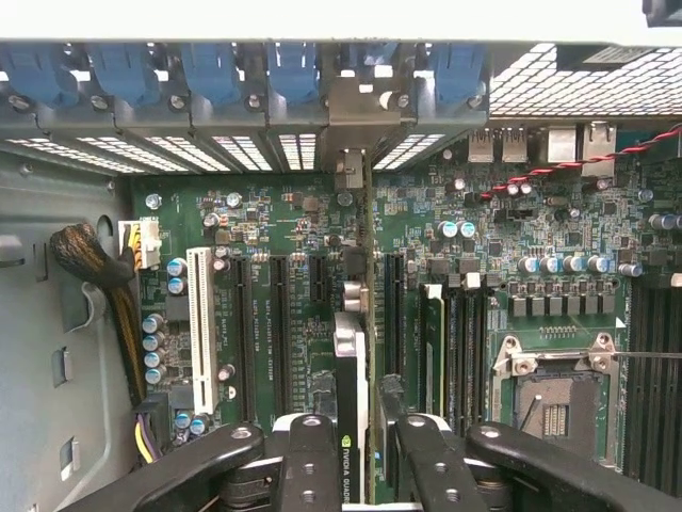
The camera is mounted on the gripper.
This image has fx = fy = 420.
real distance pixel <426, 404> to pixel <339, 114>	0.174 m
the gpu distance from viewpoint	0.143 m
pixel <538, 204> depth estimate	0.233 m
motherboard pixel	<268, 223>
